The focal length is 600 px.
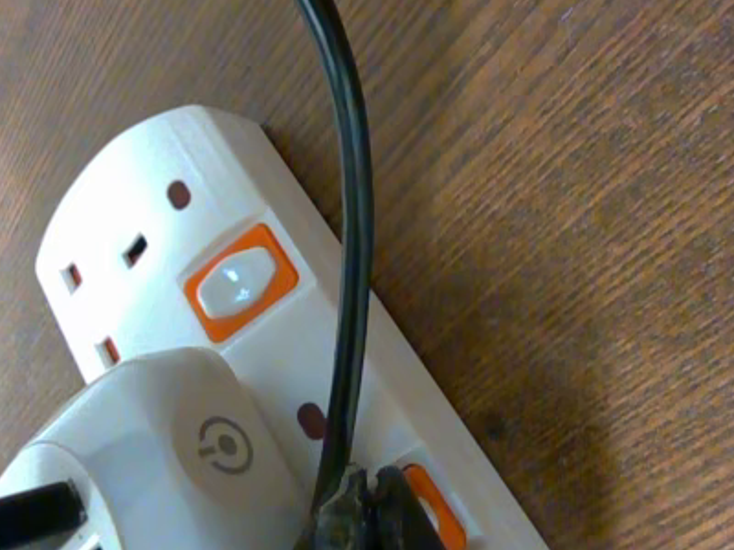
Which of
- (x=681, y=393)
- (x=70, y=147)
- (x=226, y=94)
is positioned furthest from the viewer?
(x=70, y=147)

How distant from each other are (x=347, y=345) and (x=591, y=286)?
44 millimetres

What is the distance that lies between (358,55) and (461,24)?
2.4 cm

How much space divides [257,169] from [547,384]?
0.073 meters

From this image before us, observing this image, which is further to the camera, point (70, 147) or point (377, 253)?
point (70, 147)

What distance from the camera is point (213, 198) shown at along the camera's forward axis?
0.123m

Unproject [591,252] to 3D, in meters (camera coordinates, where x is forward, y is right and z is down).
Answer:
(0.104, 0.039, -0.004)

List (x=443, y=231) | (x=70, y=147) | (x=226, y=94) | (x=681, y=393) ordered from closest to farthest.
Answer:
(x=681, y=393) < (x=443, y=231) < (x=226, y=94) < (x=70, y=147)

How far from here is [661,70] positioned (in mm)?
97

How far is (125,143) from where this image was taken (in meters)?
0.133

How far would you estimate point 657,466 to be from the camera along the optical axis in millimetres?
98

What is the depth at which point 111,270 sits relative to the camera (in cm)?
13.5

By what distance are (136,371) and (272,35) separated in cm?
9.0

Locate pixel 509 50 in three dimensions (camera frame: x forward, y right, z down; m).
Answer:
(0.111, 0.027, -0.042)

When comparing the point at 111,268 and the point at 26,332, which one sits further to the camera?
the point at 26,332

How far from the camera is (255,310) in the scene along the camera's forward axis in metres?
0.116

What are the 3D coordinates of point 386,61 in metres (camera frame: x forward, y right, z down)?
(0.126, 0.004, -0.045)

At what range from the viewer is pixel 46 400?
7.85 inches

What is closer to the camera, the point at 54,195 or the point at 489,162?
the point at 489,162

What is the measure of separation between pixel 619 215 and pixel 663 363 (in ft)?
0.085

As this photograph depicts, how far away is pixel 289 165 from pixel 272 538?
0.277 feet

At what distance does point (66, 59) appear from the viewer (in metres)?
0.191

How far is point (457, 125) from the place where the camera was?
117 millimetres
